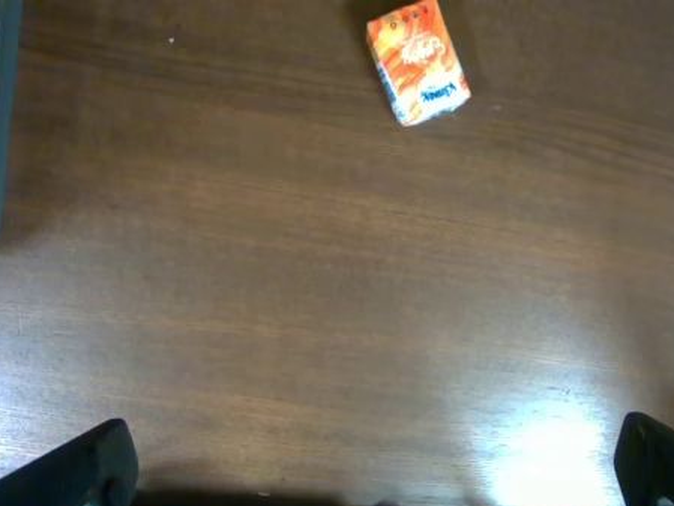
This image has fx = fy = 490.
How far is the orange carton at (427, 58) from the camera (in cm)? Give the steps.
Physical size ≈ 5.5 cm
Opposite edges: (380, 76), (453, 49)
Size in the image = √((453 - 380)² + (76 - 49)²) = 78 px
Depth = focal length × physical size / size in the image = 490 × 5.5 / 78 = 34.6 cm
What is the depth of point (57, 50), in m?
0.33
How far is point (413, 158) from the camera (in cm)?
37.9
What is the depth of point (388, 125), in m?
0.37
